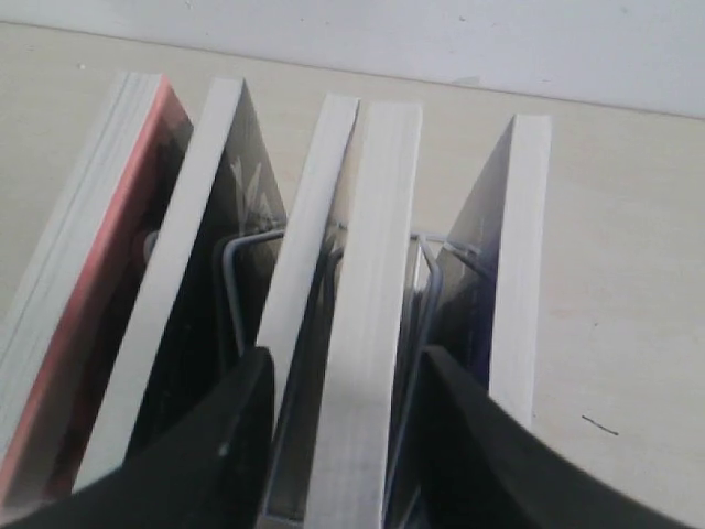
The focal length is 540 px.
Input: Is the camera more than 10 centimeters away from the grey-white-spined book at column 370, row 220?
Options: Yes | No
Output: Yes
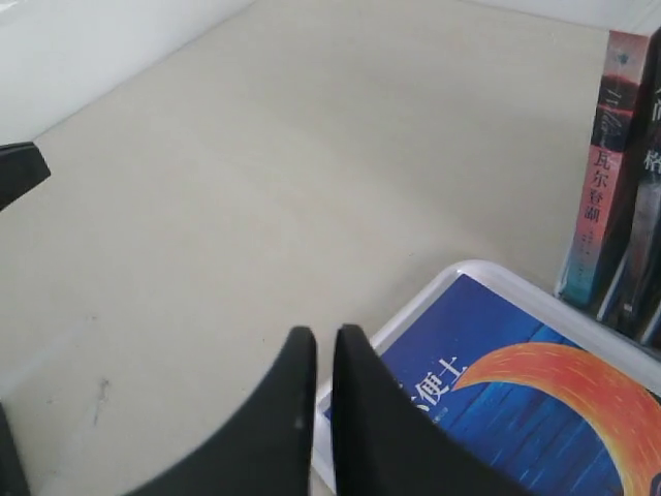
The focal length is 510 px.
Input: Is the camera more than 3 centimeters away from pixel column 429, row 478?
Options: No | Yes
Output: Yes
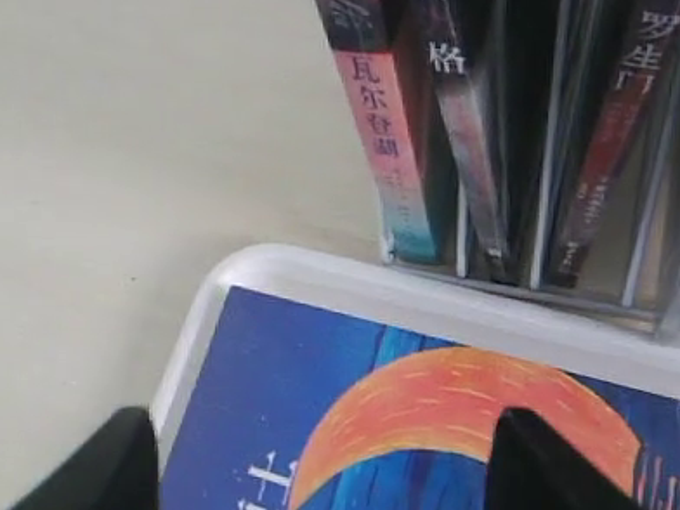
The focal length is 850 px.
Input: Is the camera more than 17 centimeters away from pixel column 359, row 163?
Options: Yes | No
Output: Yes
